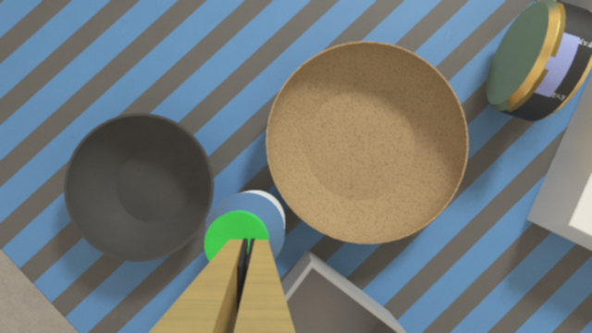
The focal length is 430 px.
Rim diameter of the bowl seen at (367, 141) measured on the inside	14.9 centimetres
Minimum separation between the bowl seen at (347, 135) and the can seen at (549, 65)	2.6 centimetres
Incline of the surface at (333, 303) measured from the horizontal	0°
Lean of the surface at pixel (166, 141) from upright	44°
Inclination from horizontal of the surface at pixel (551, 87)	42°
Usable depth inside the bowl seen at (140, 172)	3.3 centimetres
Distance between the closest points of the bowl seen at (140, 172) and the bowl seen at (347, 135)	4.2 centimetres
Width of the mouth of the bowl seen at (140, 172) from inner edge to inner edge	10.5 centimetres
